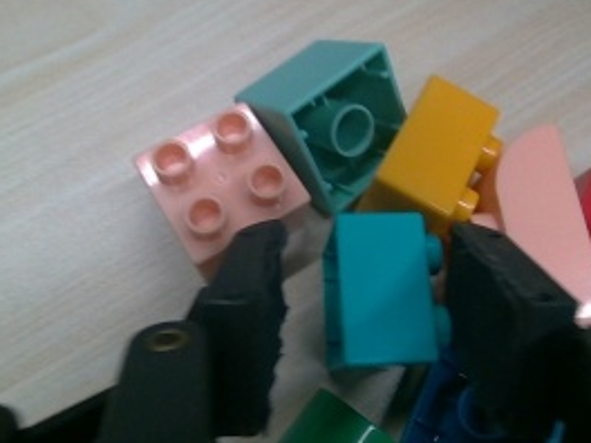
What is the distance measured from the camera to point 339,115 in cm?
12.0

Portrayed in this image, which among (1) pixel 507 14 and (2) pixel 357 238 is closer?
(2) pixel 357 238

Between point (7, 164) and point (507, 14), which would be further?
point (507, 14)

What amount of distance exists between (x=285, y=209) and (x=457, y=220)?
40 mm

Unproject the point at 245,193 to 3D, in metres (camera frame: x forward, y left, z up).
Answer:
(0.116, 0.012, 0.007)

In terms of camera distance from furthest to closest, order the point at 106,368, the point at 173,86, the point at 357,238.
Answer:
the point at 173,86 > the point at 106,368 > the point at 357,238

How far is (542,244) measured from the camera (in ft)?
0.337

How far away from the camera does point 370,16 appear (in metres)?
0.160

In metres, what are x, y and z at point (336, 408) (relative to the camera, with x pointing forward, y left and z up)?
(0.105, -0.009, -0.041)

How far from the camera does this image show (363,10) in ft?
0.527

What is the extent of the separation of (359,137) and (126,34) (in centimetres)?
8.2

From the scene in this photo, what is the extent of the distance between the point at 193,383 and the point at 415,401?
0.215ft

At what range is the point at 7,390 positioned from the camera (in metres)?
0.119

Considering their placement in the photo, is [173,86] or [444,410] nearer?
[444,410]

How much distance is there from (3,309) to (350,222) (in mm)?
91

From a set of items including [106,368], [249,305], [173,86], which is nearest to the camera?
[249,305]

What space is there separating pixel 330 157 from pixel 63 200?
0.073 m

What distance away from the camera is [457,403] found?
0.104m

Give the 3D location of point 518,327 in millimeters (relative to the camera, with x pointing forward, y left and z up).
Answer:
(67, -32, -15)

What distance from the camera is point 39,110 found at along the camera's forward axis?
0.145 m

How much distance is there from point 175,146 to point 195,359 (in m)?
0.063

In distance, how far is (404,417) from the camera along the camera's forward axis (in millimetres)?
119

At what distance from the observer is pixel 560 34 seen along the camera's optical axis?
0.161 m
